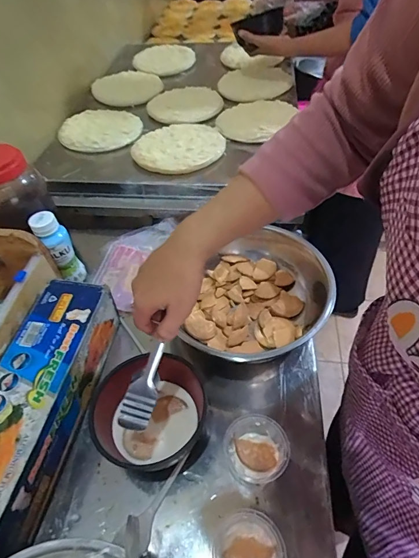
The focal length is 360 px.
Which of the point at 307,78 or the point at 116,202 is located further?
the point at 307,78

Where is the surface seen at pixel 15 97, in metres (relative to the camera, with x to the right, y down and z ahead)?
(-0.549, -0.514, 1.023)

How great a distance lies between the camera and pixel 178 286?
1.152 ft

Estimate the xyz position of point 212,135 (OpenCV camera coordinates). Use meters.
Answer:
(0.007, -0.336, 0.853)

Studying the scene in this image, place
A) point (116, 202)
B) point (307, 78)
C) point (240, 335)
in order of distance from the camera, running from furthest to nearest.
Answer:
point (307, 78) > point (116, 202) > point (240, 335)

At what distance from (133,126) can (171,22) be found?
138.7 centimetres

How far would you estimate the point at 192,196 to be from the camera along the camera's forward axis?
2.520 ft

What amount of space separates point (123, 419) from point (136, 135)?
0.738 metres

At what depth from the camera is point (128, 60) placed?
4.868 ft

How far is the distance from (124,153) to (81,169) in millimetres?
121

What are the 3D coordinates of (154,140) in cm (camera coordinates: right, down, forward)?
(-13.1, -33.0, 86.4)

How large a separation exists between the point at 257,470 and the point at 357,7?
3.284ft

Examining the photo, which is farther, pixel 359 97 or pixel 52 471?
pixel 52 471

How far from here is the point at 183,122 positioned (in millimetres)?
933

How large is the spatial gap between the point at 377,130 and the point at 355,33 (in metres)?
0.693

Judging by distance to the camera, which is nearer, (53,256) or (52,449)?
(52,449)

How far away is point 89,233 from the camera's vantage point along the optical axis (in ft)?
2.600

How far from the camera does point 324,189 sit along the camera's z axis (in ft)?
1.223

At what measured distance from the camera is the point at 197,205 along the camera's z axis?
76.6cm

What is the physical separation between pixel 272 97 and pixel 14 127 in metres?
0.793

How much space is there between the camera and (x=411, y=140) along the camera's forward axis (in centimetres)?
20.8

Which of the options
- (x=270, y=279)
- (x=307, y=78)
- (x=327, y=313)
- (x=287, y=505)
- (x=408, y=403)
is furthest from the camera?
(x=307, y=78)

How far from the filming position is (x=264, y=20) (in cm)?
98.0
